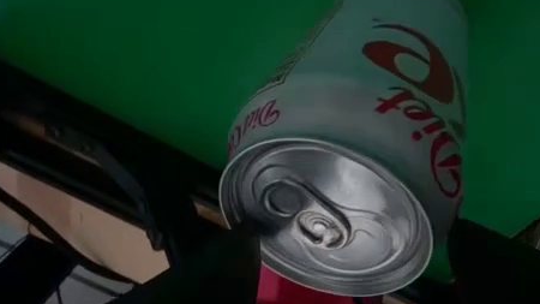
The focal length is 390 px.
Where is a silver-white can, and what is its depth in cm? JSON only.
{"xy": [352, 131], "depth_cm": 9.1}
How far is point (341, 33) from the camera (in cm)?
11.9
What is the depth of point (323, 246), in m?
0.108
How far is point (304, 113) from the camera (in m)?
0.094
